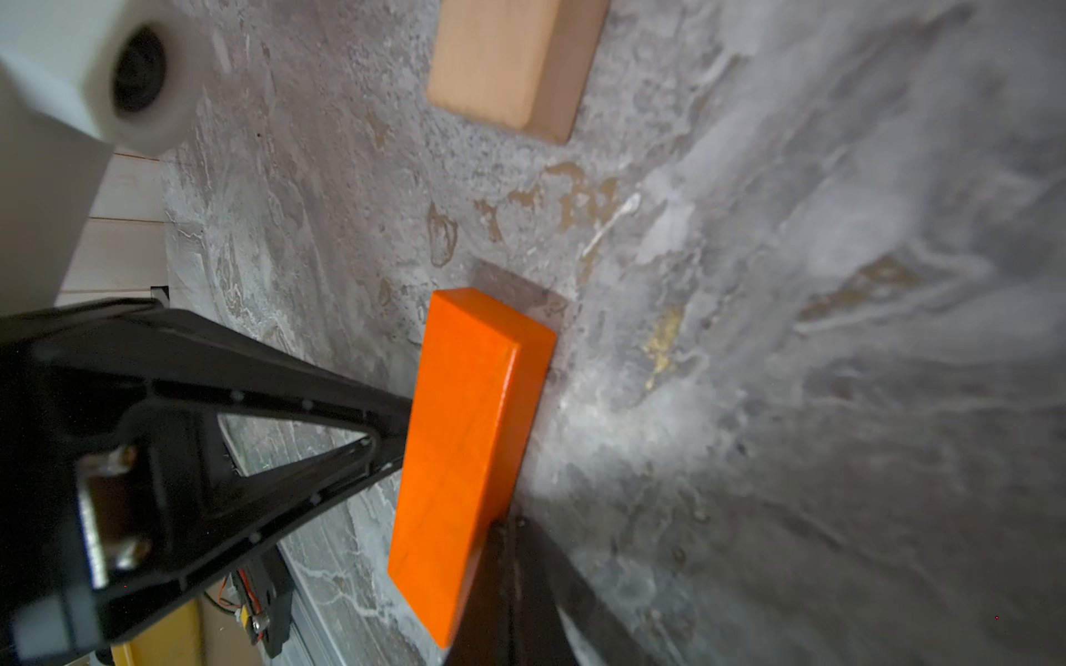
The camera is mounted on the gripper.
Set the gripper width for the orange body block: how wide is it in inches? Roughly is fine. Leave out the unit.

1

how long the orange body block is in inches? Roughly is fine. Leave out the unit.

3

